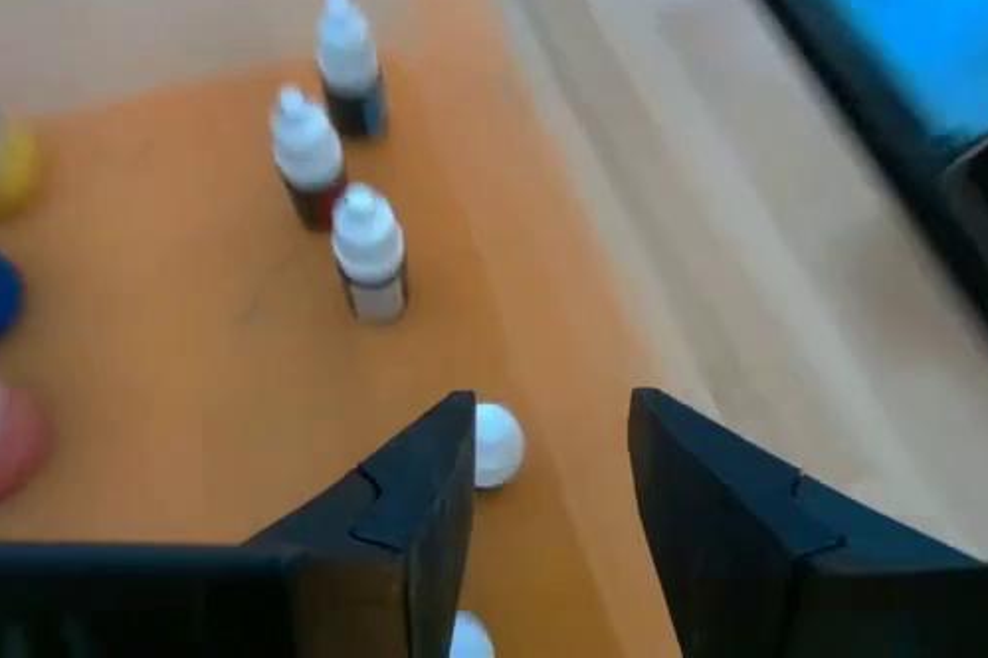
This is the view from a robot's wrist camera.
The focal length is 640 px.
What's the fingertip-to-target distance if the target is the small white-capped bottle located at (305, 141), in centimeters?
9.9 cm
